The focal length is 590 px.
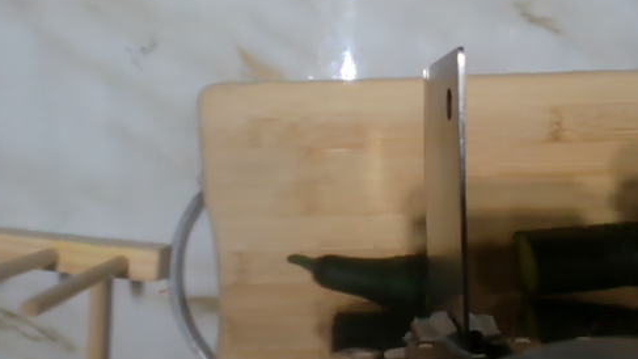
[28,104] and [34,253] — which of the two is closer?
[34,253]

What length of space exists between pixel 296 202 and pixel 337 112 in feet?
0.188

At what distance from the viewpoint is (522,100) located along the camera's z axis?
33.1cm

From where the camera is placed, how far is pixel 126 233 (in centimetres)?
37.5

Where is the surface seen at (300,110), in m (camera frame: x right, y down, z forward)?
(-0.010, -0.039, 0.341)

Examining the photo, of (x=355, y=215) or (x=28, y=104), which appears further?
(x=28, y=104)

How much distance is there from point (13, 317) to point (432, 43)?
0.311 m

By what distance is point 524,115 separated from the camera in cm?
33.1

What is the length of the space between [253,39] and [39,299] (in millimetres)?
186

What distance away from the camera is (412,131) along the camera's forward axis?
1.106ft

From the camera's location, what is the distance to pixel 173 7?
36.6 cm

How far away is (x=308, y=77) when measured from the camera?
0.360 m

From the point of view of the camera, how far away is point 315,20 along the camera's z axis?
1.177ft

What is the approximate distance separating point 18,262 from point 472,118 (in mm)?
260

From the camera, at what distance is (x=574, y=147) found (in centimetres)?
32.9

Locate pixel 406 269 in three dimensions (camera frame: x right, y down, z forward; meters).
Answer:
(0.048, 0.049, 0.318)

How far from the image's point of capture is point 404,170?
0.339m

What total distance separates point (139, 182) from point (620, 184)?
11.18 inches

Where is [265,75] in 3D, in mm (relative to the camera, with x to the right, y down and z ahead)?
(-32, -63, 363)

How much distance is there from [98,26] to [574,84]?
0.923ft

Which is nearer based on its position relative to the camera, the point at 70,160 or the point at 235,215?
the point at 235,215
